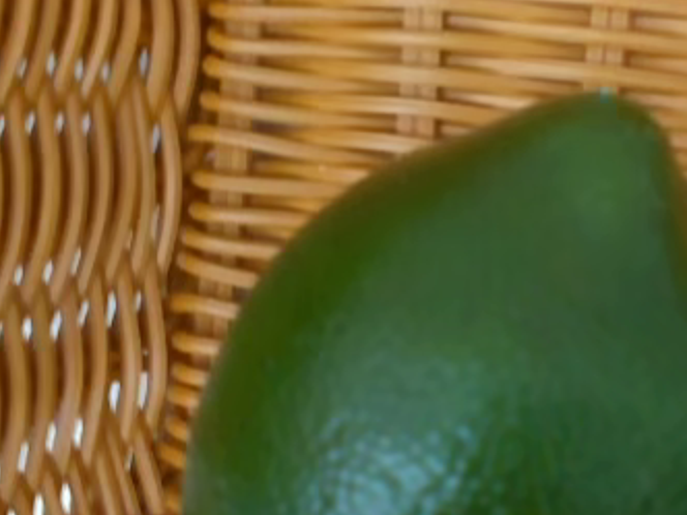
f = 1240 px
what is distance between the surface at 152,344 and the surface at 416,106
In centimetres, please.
5.2
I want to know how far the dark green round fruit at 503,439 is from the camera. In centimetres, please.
9.0
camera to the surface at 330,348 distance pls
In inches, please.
3.7
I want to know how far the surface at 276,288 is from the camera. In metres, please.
0.104
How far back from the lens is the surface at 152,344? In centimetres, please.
18.7
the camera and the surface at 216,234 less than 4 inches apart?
no
